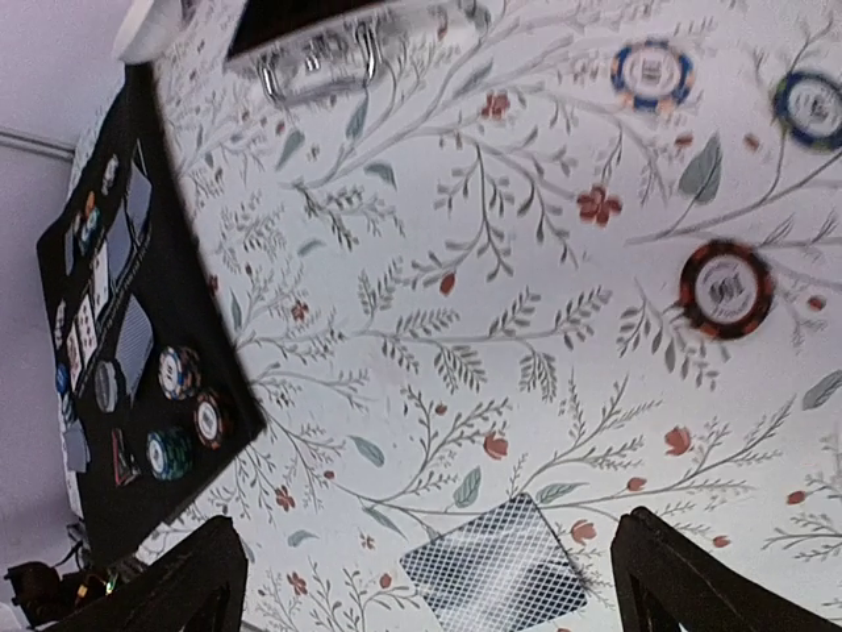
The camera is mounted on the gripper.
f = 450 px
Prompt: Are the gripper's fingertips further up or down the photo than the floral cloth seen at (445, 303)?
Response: Down.

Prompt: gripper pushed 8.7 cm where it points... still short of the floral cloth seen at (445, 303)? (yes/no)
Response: Yes.

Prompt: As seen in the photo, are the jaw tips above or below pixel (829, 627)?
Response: Above.

